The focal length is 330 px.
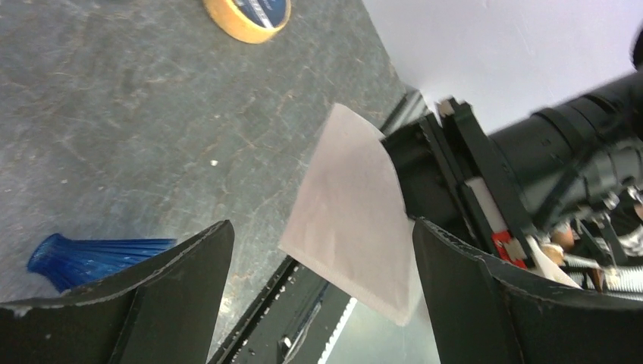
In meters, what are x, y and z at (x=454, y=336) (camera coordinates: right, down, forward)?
(0.039, 0.048, 0.100)

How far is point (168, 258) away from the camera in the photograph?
0.093 metres

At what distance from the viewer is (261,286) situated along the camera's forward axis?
39.4 centimetres

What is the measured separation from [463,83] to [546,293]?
712mm

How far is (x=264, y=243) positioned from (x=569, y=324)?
14.66 inches

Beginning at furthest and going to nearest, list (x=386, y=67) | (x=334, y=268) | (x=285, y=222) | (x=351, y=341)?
(x=386, y=67), (x=351, y=341), (x=285, y=222), (x=334, y=268)

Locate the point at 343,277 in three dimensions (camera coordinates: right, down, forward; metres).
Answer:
(0.010, 0.059, 0.203)

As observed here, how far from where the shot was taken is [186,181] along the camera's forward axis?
0.344 m

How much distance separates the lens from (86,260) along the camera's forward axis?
24.1cm

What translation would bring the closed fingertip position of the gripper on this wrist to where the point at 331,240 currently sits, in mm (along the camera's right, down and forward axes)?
(5, 18, 60)

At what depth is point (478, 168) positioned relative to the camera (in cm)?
16.7

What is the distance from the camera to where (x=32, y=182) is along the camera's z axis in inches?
10.05

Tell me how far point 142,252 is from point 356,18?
547mm

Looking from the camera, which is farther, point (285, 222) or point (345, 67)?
point (345, 67)

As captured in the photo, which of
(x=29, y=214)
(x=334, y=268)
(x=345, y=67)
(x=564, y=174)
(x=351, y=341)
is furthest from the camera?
(x=345, y=67)

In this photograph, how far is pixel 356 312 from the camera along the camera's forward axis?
50.3cm

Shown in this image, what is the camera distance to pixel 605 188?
0.162 meters

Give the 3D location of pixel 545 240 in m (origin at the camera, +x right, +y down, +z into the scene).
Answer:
(0.115, 0.030, 0.171)

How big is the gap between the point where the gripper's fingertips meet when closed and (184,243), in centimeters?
6.2

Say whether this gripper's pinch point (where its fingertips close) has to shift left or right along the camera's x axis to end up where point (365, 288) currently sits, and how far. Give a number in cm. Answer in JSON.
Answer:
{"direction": "right", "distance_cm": 2.5}

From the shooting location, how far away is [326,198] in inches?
8.51

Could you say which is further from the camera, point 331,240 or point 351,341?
point 351,341

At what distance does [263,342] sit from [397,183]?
286mm

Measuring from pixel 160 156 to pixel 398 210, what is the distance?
0.821 ft

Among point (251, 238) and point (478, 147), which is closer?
point (478, 147)

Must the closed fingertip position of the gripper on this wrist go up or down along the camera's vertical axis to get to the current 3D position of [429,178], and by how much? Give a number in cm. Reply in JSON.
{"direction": "up", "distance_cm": 2.1}

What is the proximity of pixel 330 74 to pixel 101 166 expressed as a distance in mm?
361
